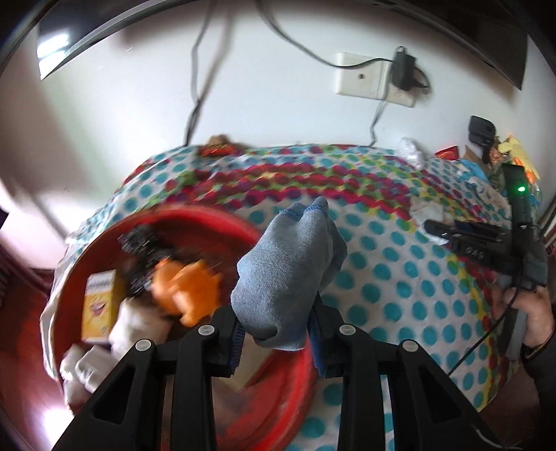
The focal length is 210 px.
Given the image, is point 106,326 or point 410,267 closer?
point 106,326

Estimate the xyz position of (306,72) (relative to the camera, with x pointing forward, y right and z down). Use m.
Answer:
(0.288, 0.050, -0.282)

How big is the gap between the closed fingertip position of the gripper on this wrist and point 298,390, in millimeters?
93

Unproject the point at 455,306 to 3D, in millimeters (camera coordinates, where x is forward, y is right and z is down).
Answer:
(197, 233, 93)

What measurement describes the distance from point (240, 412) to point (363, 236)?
0.826 feet

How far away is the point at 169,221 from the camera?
0.261 m

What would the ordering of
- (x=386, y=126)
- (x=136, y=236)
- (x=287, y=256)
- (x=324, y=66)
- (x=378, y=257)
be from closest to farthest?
(x=287, y=256) → (x=136, y=236) → (x=378, y=257) → (x=324, y=66) → (x=386, y=126)

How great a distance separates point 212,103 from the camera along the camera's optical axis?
1.059 ft

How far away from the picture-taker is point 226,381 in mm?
131

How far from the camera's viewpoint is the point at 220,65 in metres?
0.266

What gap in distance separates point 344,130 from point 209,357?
0.443 metres

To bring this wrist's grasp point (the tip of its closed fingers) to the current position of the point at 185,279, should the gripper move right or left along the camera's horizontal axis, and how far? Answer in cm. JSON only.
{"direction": "left", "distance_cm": 7.3}

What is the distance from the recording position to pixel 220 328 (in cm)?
8.0

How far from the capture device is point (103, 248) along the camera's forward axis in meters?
0.230

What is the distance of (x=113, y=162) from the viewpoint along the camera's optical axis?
377mm

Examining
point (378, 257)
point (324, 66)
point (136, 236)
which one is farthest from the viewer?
point (324, 66)

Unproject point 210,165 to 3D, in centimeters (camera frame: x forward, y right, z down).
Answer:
(35.8, -12.1, -12.6)

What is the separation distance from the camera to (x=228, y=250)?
25.6 cm

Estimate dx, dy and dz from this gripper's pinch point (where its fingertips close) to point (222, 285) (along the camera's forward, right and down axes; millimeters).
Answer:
(67, -52, 13)

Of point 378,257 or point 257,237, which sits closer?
point 257,237

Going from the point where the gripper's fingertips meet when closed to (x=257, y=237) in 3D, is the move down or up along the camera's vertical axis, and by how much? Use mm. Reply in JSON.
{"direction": "up", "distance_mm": 32}

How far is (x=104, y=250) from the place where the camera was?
23.2 centimetres

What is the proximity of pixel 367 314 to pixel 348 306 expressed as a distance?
0.024 m

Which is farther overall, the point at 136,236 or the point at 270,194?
the point at 270,194

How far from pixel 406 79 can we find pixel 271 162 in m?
0.295

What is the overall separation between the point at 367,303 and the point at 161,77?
0.472 metres

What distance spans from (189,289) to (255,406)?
124mm
